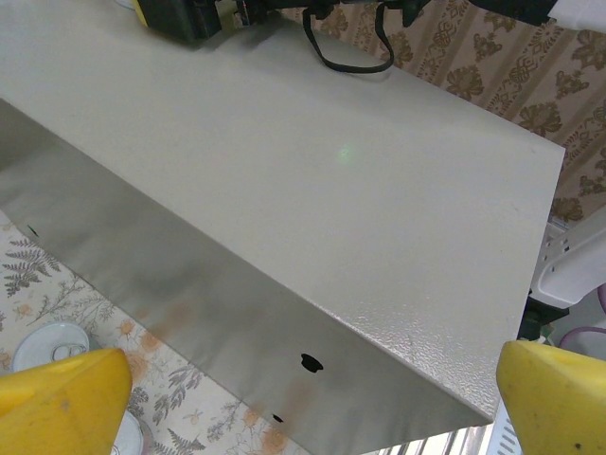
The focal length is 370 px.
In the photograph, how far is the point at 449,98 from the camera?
0.274m

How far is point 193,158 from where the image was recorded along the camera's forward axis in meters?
0.202

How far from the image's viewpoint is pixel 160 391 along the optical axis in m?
0.445

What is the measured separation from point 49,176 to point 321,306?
0.735 ft

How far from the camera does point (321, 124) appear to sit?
235 mm

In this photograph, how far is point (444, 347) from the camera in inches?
6.34

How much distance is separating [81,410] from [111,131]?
17.1 centimetres

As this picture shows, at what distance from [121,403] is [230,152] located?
14.7cm

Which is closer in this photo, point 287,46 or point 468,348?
point 468,348

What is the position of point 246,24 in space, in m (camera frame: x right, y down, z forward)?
(-0.042, -0.143, 0.257)

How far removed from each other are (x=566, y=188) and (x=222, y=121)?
27.31 inches

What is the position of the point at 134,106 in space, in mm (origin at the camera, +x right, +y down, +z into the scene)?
(-103, -73, 219)

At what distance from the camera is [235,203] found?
7.45 inches

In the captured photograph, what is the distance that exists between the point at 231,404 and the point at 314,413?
0.199m

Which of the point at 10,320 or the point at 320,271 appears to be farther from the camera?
the point at 10,320

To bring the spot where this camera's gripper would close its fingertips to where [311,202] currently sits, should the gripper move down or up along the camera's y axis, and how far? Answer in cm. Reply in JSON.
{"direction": "up", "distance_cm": 4.8}

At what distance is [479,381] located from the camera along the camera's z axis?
15.4cm

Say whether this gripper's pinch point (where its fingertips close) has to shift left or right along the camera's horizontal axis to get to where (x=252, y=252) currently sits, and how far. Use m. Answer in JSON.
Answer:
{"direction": "left", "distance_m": 0.027}

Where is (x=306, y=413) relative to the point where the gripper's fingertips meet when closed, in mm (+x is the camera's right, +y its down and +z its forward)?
(-2, 120, 211)

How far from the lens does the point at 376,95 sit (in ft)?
0.862

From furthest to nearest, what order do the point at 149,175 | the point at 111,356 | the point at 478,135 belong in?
the point at 478,135 → the point at 149,175 → the point at 111,356

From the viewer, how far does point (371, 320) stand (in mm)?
163

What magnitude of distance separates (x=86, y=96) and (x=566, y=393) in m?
0.259

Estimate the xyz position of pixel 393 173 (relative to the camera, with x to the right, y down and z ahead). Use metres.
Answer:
(0.052, -0.032, 0.218)

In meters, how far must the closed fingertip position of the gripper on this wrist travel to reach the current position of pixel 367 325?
0.073

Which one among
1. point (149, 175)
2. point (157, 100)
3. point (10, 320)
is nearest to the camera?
point (149, 175)

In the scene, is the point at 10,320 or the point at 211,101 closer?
the point at 211,101
